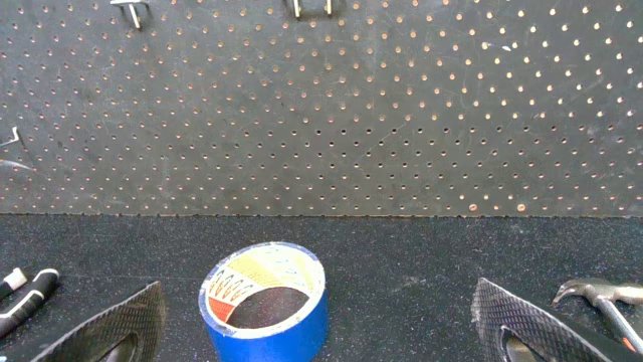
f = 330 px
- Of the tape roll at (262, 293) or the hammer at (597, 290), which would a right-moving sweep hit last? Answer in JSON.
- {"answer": "the hammer"}
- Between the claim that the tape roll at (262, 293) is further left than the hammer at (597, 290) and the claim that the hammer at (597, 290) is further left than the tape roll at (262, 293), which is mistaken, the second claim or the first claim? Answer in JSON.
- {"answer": "the second claim"}
